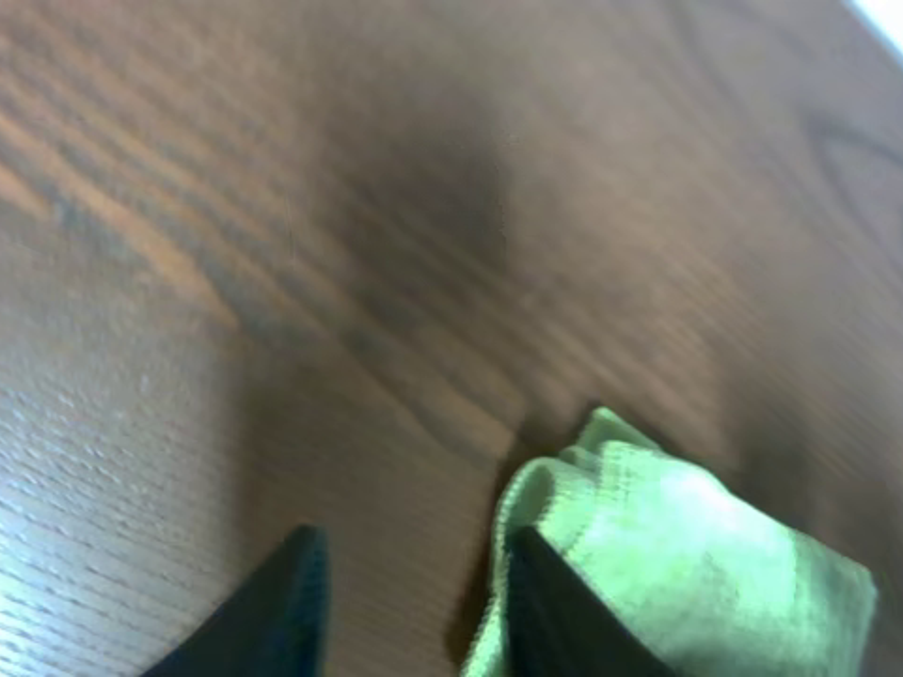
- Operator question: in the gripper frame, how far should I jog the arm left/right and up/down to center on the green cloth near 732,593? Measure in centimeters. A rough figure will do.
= right 11 / down 9
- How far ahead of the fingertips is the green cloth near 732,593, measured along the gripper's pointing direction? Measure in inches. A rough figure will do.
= 3
